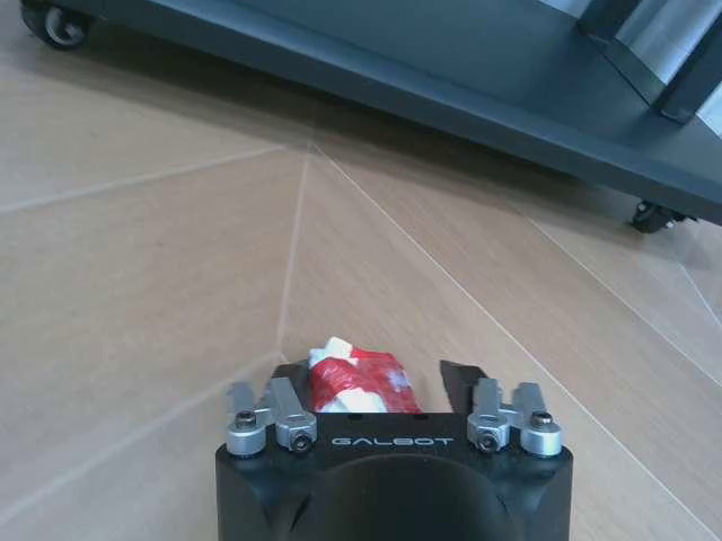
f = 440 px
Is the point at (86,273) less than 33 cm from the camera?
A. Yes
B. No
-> A
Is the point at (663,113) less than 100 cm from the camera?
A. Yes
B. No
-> A
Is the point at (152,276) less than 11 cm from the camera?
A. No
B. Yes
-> A
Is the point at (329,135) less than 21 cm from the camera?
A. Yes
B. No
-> B
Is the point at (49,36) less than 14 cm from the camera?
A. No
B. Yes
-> A
